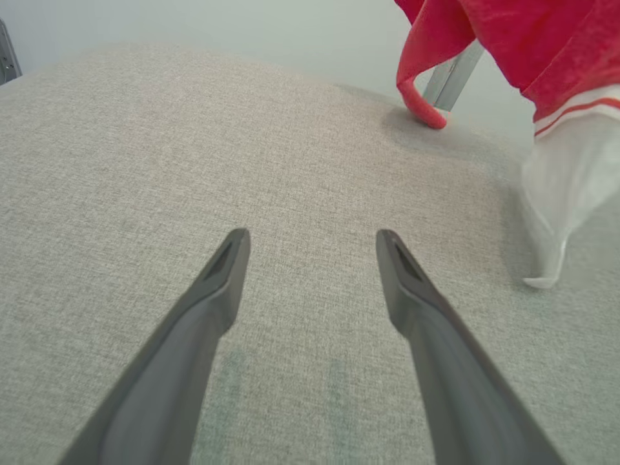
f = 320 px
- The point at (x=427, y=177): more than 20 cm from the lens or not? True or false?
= True
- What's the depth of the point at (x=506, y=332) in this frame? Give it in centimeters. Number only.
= 18
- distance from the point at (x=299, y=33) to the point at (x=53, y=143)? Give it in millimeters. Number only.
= 566
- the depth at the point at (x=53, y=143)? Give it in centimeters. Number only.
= 21
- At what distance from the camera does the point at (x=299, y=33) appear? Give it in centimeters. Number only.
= 62
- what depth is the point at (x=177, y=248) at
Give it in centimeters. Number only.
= 17
